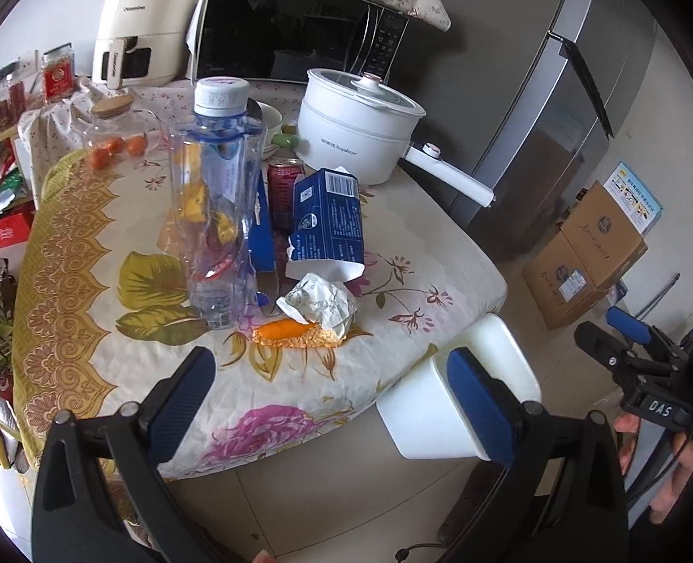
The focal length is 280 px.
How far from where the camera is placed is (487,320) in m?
0.48

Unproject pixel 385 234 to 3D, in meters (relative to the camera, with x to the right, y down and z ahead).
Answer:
(0.064, -0.076, 0.438)

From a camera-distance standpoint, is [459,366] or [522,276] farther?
[522,276]

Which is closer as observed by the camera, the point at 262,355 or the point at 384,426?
the point at 262,355

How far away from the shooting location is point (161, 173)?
0.36 meters

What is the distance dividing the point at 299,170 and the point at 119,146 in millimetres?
393

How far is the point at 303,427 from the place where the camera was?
0.25m

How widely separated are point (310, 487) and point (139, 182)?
635mm

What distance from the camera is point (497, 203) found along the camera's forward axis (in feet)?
2.02

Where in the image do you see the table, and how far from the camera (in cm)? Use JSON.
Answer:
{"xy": [386, 276], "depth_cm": 38.0}

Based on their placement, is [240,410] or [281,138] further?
[281,138]

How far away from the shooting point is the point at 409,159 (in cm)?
48.6

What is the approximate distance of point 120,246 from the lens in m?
0.26

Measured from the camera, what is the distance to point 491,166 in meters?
0.54

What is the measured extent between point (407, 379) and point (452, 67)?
763mm

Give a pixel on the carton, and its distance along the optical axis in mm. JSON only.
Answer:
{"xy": [327, 214], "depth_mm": 265}

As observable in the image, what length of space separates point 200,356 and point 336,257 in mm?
169

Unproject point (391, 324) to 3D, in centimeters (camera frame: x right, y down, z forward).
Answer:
(5.5, 5.2, 33.1)

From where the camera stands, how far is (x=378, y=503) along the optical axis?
0.44 metres
